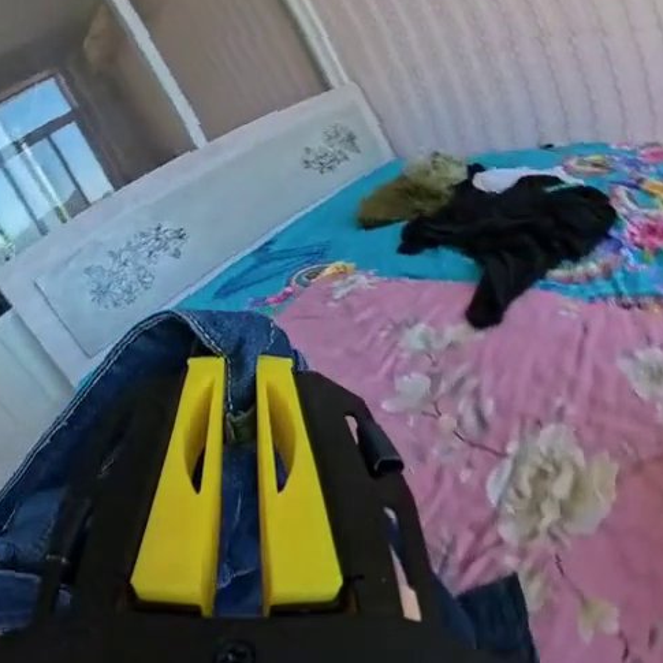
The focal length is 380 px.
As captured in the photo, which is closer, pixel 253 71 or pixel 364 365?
pixel 364 365

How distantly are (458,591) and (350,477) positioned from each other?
15.38 inches

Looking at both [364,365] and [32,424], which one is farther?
[32,424]

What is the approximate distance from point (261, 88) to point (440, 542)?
6.848 feet

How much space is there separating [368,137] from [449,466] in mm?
1677

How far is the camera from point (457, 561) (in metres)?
0.382

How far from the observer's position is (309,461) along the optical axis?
0.268ft

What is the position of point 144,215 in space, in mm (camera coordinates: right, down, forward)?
(-618, -408, 1161)

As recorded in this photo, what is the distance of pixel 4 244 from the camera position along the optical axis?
953 mm

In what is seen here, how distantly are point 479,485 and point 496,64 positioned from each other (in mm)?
1585

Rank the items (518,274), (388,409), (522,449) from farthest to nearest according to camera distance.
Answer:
(518,274) → (388,409) → (522,449)

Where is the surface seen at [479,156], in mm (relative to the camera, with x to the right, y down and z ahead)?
(661, -740, 1540)

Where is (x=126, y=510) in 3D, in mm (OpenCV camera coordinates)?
(-38, 35, 61)

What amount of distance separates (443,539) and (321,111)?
1.695 metres

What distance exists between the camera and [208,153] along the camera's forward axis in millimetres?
1279

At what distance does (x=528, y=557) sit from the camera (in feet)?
1.168

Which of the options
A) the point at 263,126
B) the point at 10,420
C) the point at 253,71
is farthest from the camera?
the point at 253,71

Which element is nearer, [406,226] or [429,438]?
[429,438]

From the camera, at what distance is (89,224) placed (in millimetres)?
1051

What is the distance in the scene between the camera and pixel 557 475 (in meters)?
0.422

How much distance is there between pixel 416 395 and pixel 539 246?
0.461 meters

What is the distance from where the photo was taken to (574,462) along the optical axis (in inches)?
16.72

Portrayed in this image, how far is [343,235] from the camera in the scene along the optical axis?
1.307 m
